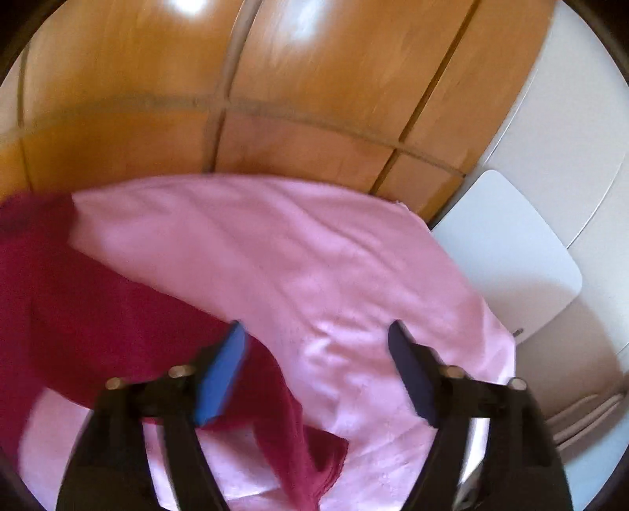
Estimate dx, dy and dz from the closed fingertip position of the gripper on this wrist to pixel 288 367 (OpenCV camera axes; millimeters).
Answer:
(-28, 70, 101)

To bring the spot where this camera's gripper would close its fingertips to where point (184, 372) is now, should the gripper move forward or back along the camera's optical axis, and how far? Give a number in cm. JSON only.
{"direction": "back", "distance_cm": 5.5}

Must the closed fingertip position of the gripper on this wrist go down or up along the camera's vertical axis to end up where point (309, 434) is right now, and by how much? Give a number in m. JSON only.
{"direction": "down", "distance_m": 0.121}

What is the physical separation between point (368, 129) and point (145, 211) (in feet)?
1.410

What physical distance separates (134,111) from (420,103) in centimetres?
55.5

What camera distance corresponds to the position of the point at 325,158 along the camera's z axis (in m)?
0.459

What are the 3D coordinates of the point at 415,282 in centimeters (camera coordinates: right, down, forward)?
(17.6, 3.4, 39.8)

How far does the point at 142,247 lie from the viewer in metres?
0.251

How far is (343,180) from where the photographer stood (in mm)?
522

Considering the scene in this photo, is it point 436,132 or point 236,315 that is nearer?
point 236,315

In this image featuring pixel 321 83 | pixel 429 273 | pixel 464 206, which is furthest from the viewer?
pixel 464 206

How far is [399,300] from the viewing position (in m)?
0.354

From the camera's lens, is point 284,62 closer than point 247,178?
Yes

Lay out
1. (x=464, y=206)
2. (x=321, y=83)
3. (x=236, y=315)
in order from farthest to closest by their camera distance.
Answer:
(x=464, y=206) → (x=321, y=83) → (x=236, y=315)

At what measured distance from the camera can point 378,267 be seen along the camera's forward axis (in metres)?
0.386

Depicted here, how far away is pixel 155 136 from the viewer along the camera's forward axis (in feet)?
0.962

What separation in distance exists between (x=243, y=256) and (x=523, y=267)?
2.479ft

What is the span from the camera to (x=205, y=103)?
291 millimetres

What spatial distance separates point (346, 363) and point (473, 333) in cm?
27.5

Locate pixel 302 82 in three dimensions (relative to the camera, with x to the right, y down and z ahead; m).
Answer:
(-0.019, -0.296, 0.318)

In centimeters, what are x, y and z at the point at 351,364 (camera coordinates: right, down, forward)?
(4.1, 11.5, 25.7)

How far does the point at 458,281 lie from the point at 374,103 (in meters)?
0.403

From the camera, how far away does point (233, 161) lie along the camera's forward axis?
0.396 metres

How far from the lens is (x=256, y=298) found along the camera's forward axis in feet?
0.889

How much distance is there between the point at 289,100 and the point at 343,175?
217 mm

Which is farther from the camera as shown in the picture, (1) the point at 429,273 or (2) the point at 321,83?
(1) the point at 429,273

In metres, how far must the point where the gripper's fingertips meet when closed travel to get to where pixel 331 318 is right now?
0.165
